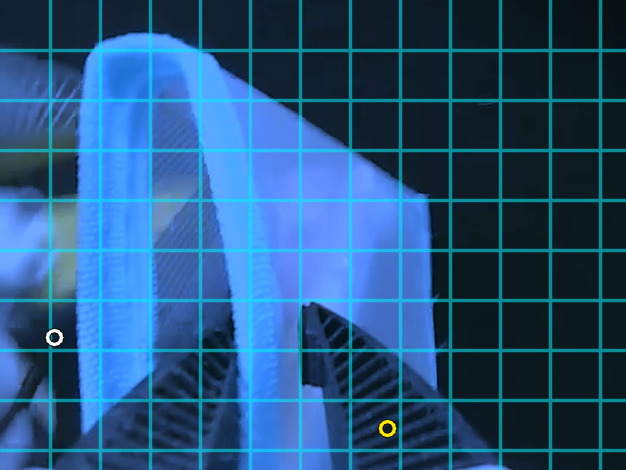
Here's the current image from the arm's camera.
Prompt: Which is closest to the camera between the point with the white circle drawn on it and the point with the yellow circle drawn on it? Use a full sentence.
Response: Of the point with the white circle drawn on it and the point with the yellow circle drawn on it, the camera is closer to the point with the yellow circle drawn on it.

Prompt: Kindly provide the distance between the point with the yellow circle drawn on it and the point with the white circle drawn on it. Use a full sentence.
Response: The 3D distance between the point with the yellow circle drawn on it and the point with the white circle drawn on it comes to 9.8 inches.

